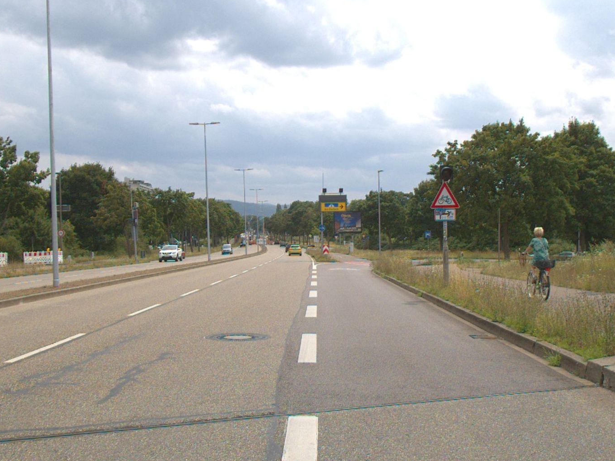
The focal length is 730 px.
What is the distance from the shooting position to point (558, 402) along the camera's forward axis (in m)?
7.03

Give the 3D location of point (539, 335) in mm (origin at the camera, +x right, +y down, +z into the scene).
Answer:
(3470, 1505, 10919)

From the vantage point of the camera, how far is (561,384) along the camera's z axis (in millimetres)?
8076

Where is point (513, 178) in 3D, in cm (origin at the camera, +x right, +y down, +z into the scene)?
(1830, -443, 6509)

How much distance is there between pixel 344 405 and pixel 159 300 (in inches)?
526

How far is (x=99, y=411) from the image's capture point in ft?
21.4

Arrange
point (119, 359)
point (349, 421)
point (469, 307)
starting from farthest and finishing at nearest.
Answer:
point (469, 307)
point (119, 359)
point (349, 421)

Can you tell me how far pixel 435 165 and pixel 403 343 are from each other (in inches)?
2340

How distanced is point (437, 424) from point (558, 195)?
206ft

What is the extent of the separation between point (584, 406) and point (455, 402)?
1.19 m

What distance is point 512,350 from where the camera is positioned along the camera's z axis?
10.6m

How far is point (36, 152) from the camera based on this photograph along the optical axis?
69602 mm

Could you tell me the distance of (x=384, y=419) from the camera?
6407mm

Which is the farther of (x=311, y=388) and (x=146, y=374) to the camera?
(x=146, y=374)

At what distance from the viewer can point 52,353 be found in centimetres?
1007

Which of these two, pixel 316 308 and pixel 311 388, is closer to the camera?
pixel 311 388

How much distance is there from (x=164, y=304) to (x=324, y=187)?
50.8m

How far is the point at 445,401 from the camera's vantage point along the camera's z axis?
724 centimetres

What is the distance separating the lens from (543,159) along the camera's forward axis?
65.0m

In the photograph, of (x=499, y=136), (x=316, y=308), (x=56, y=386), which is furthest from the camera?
(x=499, y=136)

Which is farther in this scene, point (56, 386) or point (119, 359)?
point (119, 359)

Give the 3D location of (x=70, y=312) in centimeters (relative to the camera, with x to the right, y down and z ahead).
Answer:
(-527, 174, 1612)

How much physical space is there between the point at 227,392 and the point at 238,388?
0.22m
